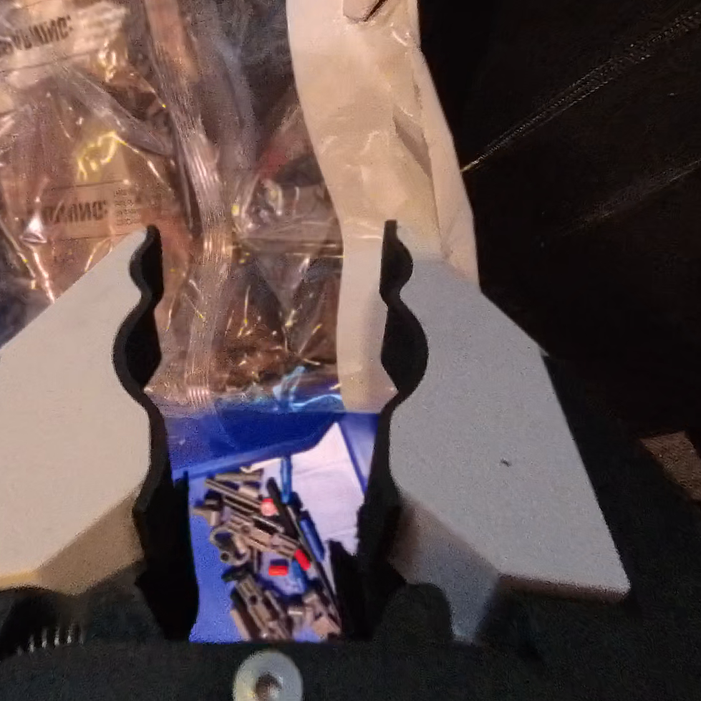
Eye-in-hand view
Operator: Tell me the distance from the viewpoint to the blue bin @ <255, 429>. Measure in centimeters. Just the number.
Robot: 18.7
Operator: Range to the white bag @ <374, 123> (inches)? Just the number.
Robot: 4.9
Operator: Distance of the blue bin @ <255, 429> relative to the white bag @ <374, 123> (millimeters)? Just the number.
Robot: 104
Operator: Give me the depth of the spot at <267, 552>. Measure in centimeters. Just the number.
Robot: 30.0
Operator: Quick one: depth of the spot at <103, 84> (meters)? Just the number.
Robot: 0.173
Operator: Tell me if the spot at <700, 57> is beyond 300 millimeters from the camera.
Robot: no
